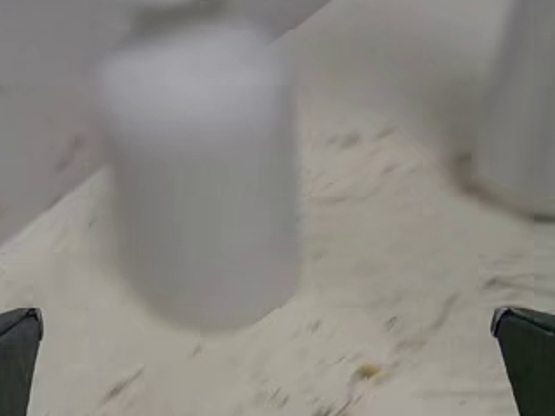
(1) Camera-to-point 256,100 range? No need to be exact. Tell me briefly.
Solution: The depth is 23 centimeters.
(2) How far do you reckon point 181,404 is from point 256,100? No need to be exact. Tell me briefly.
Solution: Just about 11 centimeters.
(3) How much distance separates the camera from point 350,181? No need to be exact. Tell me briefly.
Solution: Somewhere near 35 centimeters.
